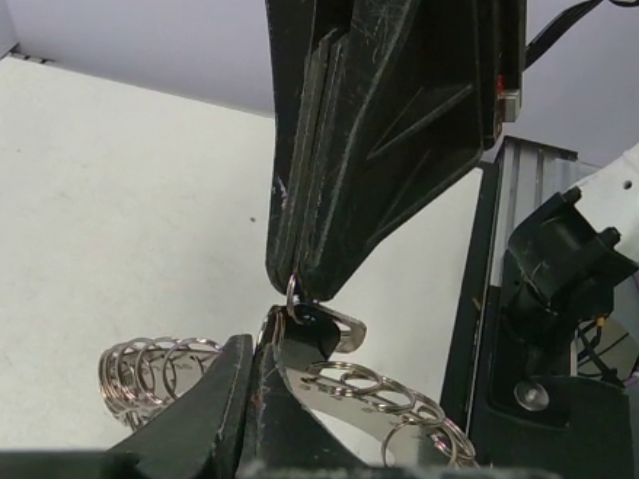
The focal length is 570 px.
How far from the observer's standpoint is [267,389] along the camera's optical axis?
104 millimetres

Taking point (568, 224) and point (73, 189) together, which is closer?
point (568, 224)

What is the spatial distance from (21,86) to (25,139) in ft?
0.409

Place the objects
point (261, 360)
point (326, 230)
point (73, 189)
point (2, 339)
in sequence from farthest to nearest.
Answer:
point (73, 189) > point (2, 339) > point (326, 230) > point (261, 360)

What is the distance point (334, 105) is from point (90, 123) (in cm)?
67.8

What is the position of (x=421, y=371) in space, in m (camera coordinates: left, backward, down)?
(-0.093, -0.527, 0.122)

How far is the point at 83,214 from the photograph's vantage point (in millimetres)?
624

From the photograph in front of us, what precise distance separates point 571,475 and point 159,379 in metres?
0.411

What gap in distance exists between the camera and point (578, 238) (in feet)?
1.489

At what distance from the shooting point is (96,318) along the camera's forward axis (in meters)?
0.530

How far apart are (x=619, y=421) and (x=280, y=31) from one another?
0.492 metres

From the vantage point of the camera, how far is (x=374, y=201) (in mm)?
158

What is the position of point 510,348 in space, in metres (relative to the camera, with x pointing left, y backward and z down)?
(-0.176, -0.539, 0.102)

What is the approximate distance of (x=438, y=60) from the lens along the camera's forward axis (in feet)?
0.520

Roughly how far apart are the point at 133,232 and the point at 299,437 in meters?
0.567

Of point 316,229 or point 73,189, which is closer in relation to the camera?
point 316,229

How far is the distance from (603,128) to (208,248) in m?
0.499

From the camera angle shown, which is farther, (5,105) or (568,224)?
(5,105)

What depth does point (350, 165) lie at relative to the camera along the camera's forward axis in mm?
145

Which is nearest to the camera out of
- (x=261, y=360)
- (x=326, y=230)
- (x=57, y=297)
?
(x=261, y=360)

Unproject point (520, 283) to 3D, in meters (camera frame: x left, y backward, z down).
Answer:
(-0.189, -0.557, 0.042)

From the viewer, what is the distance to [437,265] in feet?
2.037

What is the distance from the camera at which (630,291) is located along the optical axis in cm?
61.8
